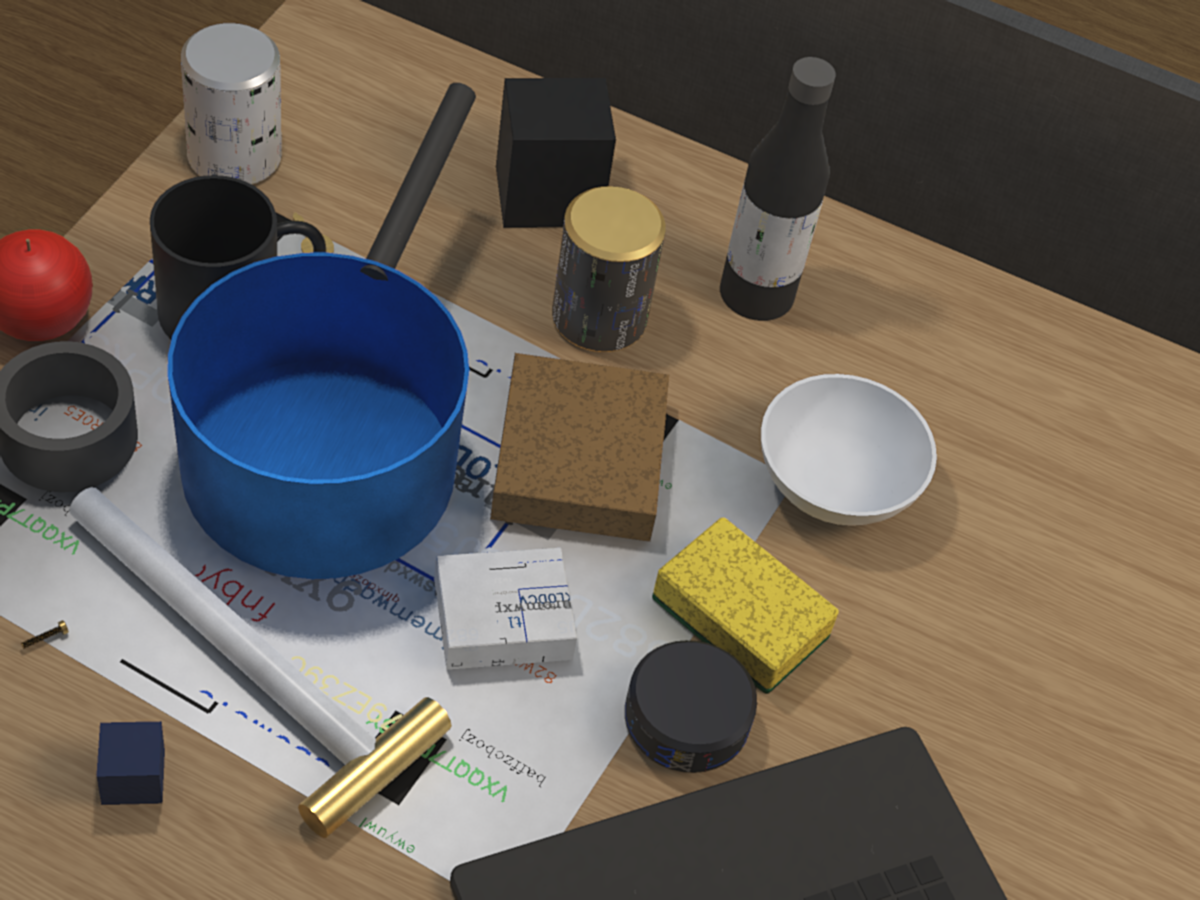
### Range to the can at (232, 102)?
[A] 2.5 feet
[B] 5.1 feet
[B] 5.1 feet

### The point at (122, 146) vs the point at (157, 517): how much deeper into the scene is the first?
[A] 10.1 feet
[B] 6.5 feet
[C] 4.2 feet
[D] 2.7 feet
[C] 4.2 feet

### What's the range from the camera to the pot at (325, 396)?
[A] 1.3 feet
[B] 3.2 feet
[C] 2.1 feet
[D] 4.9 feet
[D] 4.9 feet

